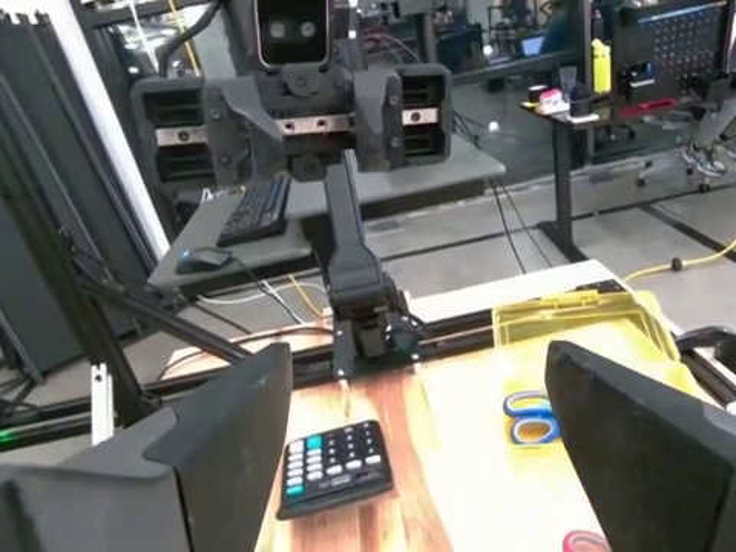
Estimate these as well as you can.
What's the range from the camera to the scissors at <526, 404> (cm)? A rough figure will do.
57 cm.
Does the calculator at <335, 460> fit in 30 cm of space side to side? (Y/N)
Y.
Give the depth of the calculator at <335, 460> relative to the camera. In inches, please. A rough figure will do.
21 in.
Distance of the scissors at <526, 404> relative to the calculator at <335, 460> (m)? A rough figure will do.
0.23 m.
